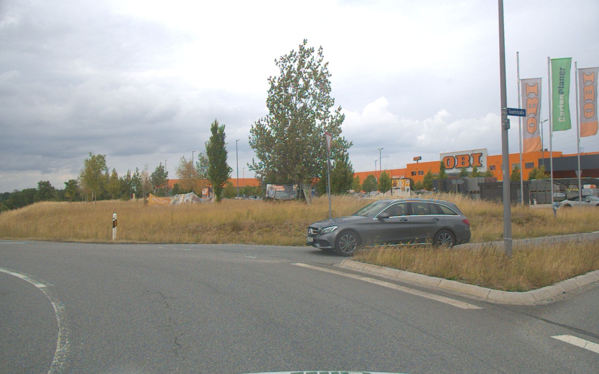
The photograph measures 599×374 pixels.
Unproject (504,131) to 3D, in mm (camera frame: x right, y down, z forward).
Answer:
(4278, -1100, 10522)

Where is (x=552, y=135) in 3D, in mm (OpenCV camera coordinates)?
(16154, -3140, 32257)

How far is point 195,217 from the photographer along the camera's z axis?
22.4 metres

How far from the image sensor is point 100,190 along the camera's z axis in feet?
176

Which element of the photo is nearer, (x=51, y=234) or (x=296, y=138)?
(x=51, y=234)

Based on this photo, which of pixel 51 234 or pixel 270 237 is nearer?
pixel 270 237

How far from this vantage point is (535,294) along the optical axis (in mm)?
7249

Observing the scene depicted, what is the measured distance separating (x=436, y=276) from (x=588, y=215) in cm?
2160

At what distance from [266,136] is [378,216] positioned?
19.9m

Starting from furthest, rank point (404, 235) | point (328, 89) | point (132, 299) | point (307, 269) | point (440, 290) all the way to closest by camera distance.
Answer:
1. point (328, 89)
2. point (404, 235)
3. point (307, 269)
4. point (440, 290)
5. point (132, 299)

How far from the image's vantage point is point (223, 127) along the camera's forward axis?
40566 millimetres

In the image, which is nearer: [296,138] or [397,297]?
[397,297]

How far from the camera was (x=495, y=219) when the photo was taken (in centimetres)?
2307

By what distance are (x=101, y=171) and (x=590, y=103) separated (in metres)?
46.0

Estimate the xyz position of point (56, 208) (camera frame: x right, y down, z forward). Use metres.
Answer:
(-18.06, 1.48, 37.82)

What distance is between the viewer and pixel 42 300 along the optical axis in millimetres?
7501

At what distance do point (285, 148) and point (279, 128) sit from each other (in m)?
1.86

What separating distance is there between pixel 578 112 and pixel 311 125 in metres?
18.0

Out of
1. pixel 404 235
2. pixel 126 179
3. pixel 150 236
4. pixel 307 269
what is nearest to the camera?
pixel 307 269

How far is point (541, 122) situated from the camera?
30.8 m

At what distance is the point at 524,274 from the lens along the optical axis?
8416 millimetres

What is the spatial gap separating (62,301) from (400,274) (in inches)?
221

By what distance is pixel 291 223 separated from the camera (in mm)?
20785
